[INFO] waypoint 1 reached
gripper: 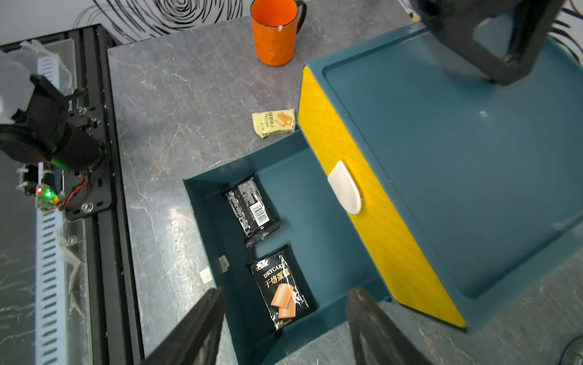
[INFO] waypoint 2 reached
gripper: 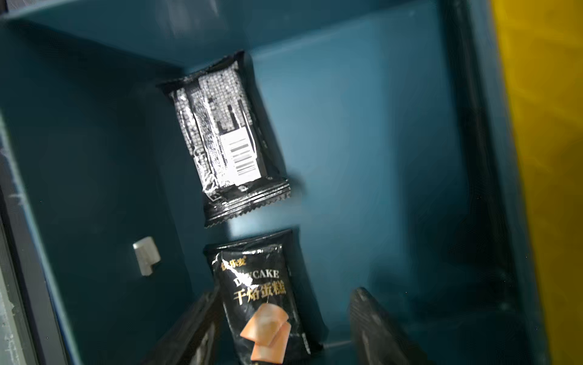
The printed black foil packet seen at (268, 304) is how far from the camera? 11.8 centimetres
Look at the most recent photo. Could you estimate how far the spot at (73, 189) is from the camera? 7.8 centimetres
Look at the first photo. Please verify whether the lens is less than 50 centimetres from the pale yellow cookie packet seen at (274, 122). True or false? True
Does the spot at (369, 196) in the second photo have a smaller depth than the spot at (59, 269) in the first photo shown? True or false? True
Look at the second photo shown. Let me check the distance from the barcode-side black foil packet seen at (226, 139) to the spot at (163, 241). 6.6 centimetres
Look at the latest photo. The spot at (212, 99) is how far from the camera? 11.5 centimetres
